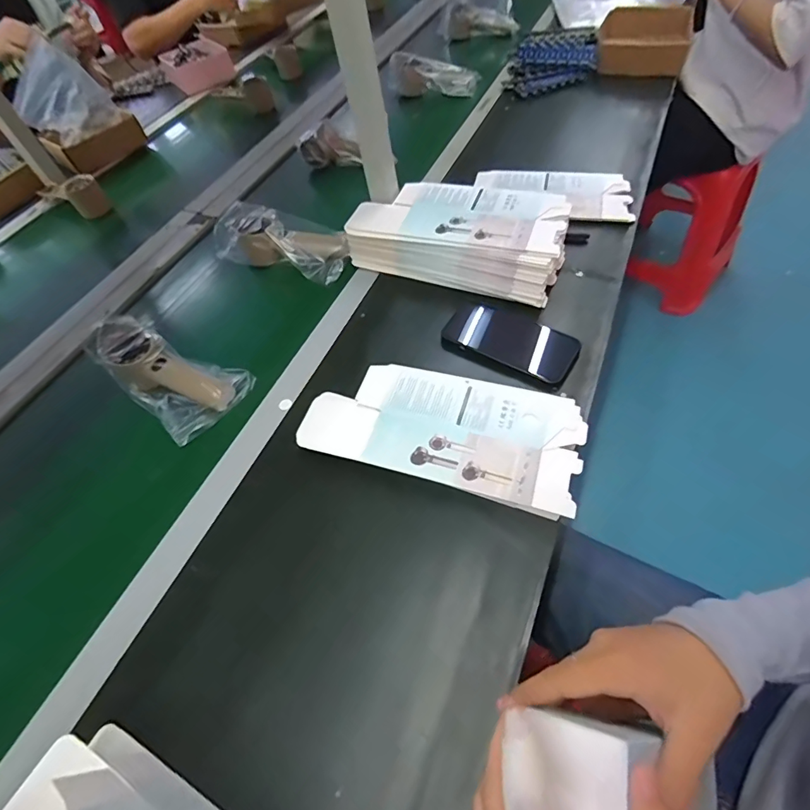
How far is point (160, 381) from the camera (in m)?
0.495
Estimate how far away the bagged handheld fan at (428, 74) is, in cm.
94.8
